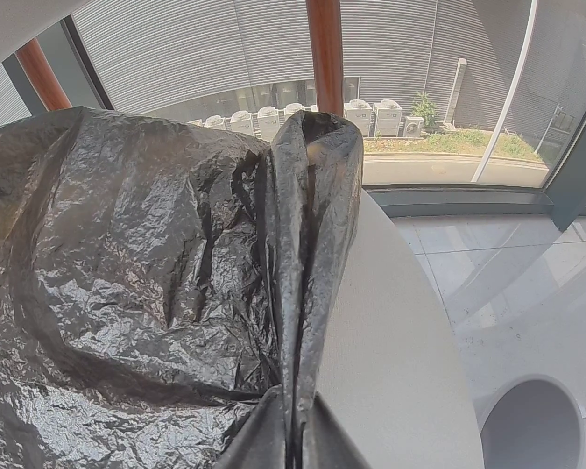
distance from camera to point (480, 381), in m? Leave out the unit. 0.403
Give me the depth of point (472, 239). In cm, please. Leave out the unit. 65.7
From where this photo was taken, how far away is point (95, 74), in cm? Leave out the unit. 41.4
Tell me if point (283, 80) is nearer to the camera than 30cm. no
